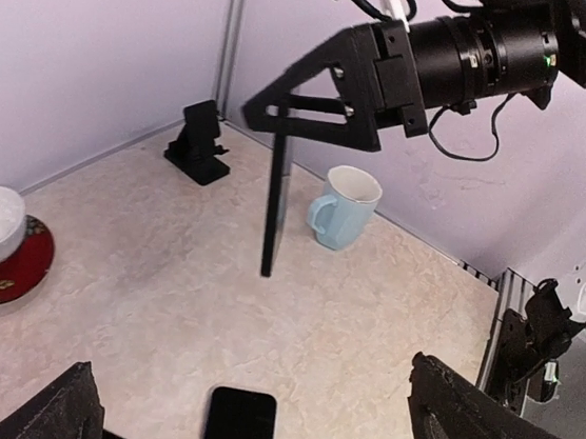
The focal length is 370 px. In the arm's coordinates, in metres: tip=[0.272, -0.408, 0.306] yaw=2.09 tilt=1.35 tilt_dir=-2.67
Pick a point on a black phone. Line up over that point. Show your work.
Black phone: pixel (240, 420)
Spot straight below the gripper: below the picture
Error right in the picture ~ 0.039 m
Error up in the picture ~ 0.079 m
Picture right, in the arm's axes = (cos(yaw), sin(yaw)) = (cos(2.09), sin(2.09)) = (-0.496, 0.868)
Picture up, in the arm's axes = (-sin(yaw), cos(yaw)) = (-0.868, -0.496)
Move = error right * picture right + error up * picture up = 0.039 * (-0.496, 0.868) + 0.079 * (-0.868, -0.496) = (-0.088, -0.005) m
Target = tip + move = (0.272, -0.408) + (-0.088, -0.005) = (0.184, -0.413) m
Length of the move = sqrt((-0.088)**2 + (-0.005)**2) = 0.088 m
Lined up before the move (within 0.02 m)? 0.088 >= 0.02, so no
